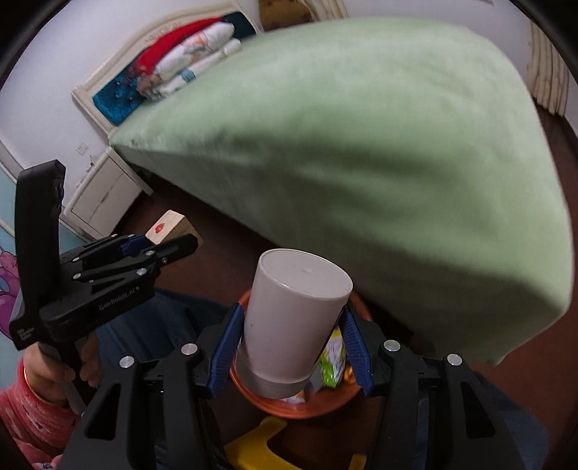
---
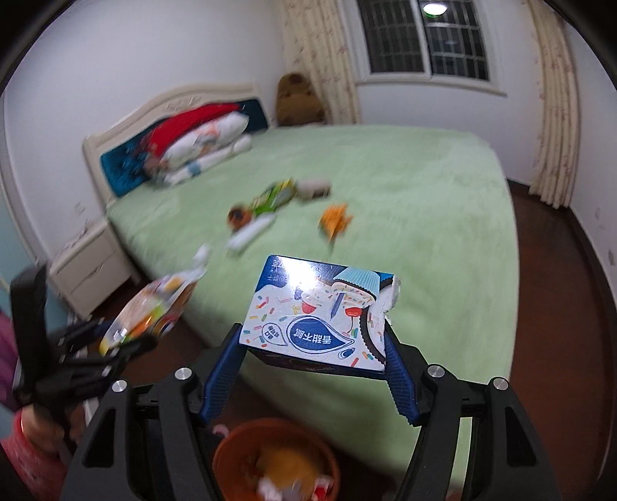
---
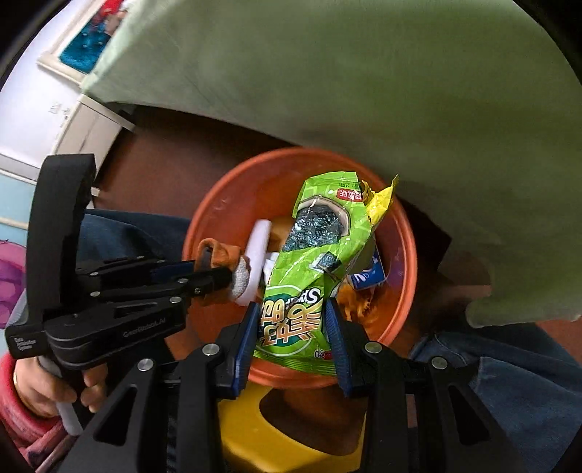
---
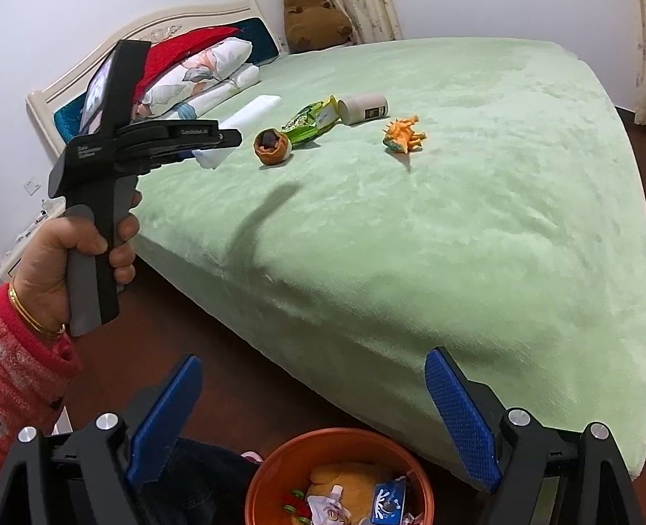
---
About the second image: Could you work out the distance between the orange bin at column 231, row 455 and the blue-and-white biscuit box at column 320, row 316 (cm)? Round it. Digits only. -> 47
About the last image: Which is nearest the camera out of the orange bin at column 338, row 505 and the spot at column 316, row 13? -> orange bin at column 338, row 505
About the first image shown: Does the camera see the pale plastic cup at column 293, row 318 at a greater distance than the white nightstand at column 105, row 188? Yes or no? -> no
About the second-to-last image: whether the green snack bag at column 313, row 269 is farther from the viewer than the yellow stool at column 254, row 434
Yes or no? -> no
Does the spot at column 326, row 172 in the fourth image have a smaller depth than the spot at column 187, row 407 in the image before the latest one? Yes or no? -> no
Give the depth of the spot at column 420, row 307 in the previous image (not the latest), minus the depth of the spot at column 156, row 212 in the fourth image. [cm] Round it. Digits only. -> -12
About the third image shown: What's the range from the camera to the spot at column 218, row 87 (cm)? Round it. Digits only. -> 20
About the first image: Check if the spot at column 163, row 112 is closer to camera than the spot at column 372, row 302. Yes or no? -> no
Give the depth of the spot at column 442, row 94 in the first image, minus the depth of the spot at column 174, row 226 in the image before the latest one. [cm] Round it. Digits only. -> -19
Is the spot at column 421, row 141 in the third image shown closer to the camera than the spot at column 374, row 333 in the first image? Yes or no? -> no
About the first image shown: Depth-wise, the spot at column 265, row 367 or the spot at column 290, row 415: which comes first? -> spot at column 265, row 367
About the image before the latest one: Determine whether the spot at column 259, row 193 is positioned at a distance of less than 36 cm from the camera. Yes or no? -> yes
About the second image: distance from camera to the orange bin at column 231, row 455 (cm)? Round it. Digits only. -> 36
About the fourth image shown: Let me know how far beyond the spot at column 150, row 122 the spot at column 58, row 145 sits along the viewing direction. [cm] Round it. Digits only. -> 99
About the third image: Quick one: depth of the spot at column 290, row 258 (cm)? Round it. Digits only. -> 12
